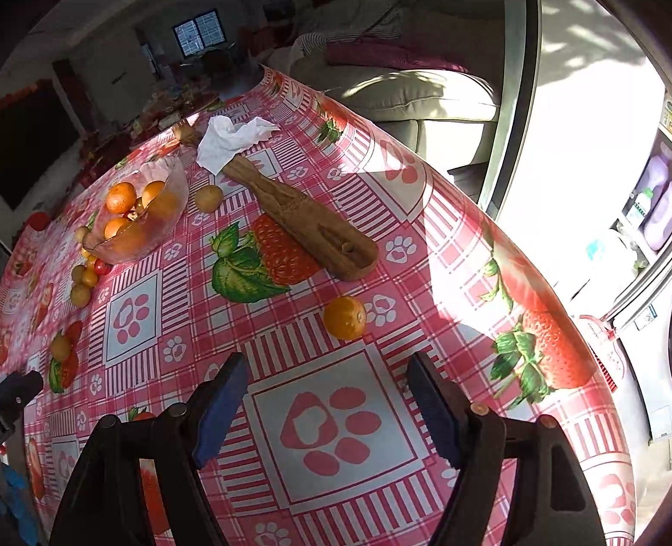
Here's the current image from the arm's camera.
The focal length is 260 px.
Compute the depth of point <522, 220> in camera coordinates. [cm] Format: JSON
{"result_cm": 58.7}
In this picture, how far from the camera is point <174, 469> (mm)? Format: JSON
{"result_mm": 43}
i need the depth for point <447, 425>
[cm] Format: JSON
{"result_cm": 6.9}
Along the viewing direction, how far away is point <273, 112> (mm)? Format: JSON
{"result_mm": 328}
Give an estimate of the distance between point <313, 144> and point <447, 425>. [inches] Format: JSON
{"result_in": 10.0}
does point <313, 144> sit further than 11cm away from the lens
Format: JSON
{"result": true}
